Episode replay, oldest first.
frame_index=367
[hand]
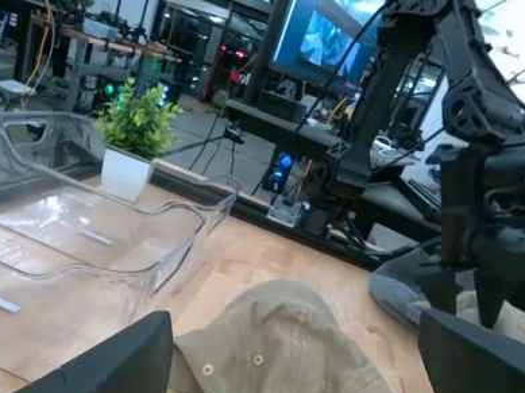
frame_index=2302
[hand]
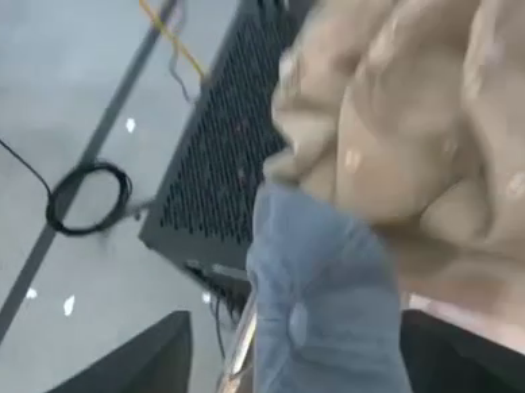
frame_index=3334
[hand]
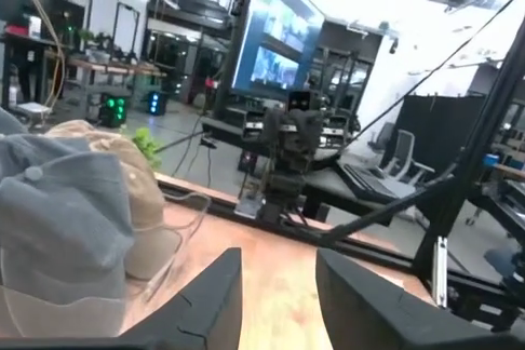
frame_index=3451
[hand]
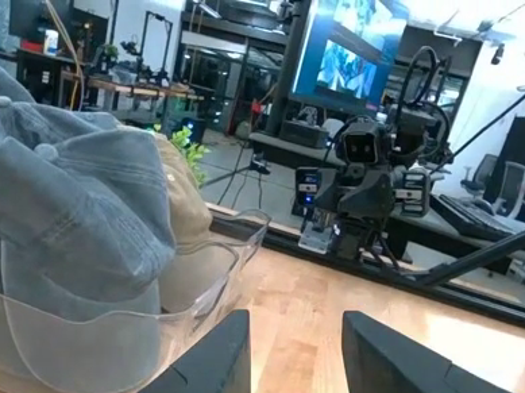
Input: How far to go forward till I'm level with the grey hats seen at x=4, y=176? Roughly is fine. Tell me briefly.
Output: 14 cm or so.
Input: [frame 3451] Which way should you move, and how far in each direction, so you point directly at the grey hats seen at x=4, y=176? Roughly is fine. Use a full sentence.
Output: The offset is 15 cm to the left and 1 cm up.
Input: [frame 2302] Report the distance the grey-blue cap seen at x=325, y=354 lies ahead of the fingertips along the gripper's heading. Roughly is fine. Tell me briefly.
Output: Something like 4 cm.
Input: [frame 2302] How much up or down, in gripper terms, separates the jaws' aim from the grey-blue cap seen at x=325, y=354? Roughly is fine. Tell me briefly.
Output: I'd say 4 cm down.
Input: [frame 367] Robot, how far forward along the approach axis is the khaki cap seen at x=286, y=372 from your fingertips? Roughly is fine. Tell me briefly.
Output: About 17 cm along the axis.
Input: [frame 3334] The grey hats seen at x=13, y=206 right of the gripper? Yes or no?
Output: No
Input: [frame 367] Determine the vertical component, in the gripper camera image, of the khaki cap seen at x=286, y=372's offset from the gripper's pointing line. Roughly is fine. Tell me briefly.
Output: It's 14 cm down.
